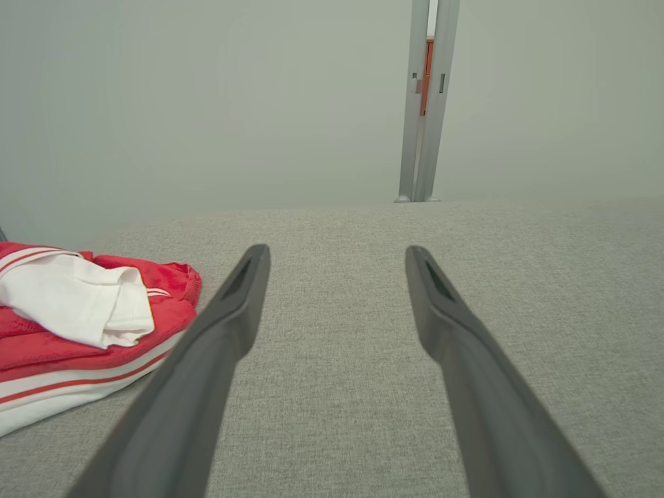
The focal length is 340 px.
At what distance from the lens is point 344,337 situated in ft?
0.85

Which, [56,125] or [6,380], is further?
[56,125]

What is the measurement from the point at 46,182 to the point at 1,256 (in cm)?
63.2

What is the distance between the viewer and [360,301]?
28.9 cm

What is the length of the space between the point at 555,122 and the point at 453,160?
216 millimetres

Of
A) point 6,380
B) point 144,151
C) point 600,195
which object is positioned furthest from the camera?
point 600,195

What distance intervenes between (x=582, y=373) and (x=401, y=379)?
12.1 cm

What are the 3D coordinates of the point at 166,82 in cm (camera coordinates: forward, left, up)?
(62.9, 31.7, 31.9)

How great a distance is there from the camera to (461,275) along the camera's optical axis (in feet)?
1.03

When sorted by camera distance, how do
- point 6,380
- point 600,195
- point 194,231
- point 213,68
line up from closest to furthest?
point 6,380, point 194,231, point 213,68, point 600,195

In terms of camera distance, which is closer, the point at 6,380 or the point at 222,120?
the point at 6,380

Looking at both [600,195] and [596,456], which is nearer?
[596,456]

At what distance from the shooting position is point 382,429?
8.03 inches

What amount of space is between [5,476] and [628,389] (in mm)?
385

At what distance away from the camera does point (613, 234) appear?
1.224 ft

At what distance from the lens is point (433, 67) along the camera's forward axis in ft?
2.07

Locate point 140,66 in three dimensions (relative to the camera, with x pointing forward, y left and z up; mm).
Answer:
(612, 360, 343)

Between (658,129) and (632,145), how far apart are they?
58 millimetres

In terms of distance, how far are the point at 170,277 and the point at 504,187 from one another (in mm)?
727

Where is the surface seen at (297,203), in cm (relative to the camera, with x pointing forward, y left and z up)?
(77.9, 8.0, 10.6)

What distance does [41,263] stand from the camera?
253 mm

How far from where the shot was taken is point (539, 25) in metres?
0.60

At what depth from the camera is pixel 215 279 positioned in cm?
32.4
